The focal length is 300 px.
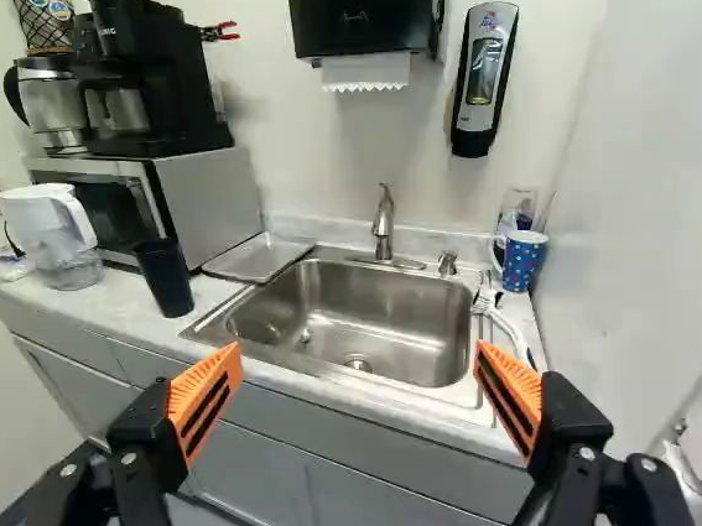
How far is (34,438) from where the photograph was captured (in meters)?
0.99

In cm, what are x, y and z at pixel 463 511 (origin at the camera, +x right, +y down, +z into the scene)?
(19.6, 43.3, 47.4)

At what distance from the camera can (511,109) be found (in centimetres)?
71.8

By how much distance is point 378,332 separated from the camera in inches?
34.88

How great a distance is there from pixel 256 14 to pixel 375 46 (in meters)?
0.47

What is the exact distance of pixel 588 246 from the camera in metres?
0.45

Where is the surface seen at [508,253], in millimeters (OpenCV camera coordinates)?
(381, -23, 707)

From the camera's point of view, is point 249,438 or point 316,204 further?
point 316,204

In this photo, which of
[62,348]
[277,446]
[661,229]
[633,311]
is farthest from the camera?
[62,348]

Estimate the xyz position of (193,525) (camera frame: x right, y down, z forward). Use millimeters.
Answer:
(-534, 891, 927)

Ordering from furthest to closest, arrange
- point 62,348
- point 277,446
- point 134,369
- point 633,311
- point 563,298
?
point 62,348 → point 134,369 → point 277,446 → point 563,298 → point 633,311

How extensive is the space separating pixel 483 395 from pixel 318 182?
0.79m

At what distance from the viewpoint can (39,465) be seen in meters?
1.01

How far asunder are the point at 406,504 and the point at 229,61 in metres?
1.24

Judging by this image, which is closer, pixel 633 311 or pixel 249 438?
pixel 633 311

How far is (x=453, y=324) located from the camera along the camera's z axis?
777 mm

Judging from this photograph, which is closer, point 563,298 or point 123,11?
point 563,298

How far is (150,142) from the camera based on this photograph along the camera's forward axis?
708mm

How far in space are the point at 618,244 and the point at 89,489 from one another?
512 mm

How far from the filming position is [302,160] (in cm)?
98.0

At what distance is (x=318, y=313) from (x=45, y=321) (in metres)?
0.73

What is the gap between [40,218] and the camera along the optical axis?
2.232 feet

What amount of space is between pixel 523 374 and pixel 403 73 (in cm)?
65.3
